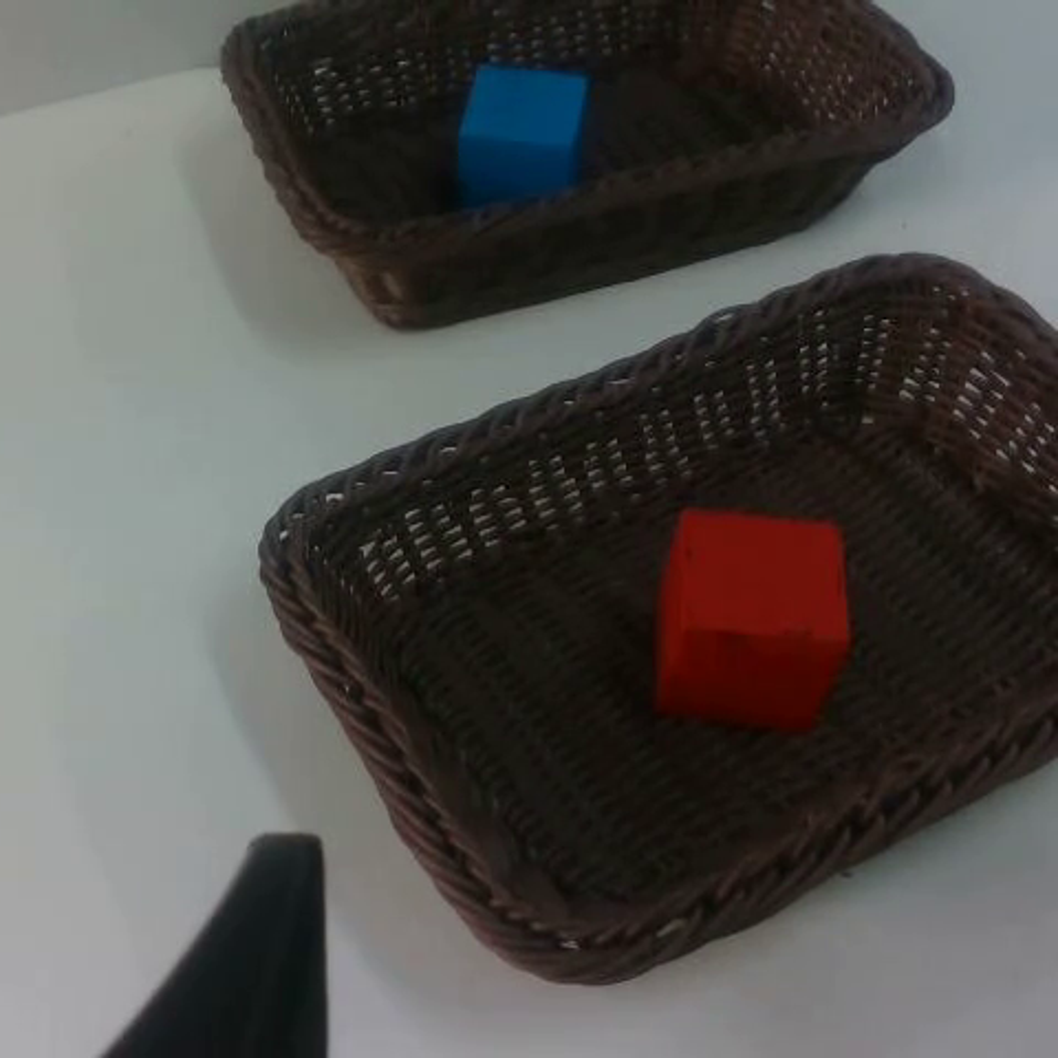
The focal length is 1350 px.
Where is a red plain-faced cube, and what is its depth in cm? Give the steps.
Location: (752, 618)
Edges: (743, 723), (764, 519)
Size in pixels = sqrt((764 - 743)**2 + (723 - 519)**2) = 205 px
True size ~ 6.7 cm
Depth = focal length * true size / size in pixels = 1350 * 6.7 / 205 = 44.1 cm
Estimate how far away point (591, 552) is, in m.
0.501
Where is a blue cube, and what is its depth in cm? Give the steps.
Location: (521, 126)
Edges: (459, 133), (579, 146)
Size in pixels = sqrt((579 - 459)**2 + (146 - 133)**2) = 121 px
True size ~ 5.1 cm
Depth = focal length * true size / size in pixels = 1350 * 5.1 / 121 = 56.9 cm
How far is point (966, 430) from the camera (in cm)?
51.0
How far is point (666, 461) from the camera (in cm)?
51.0
